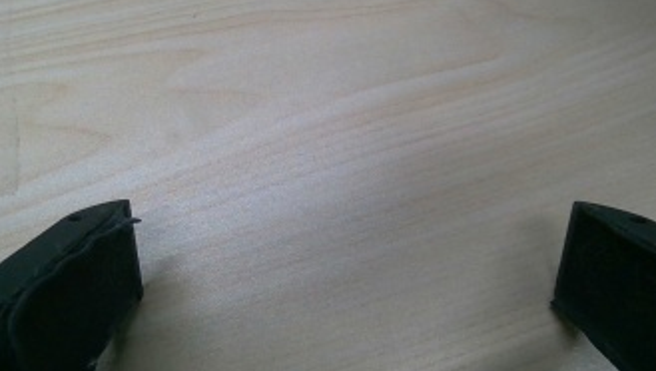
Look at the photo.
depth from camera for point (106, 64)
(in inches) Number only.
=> 4.9
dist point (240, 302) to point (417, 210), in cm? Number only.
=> 4.8
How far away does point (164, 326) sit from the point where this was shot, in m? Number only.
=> 0.092
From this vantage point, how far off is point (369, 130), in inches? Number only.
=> 4.6
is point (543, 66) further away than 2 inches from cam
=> Yes.
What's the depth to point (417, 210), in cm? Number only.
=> 10.7
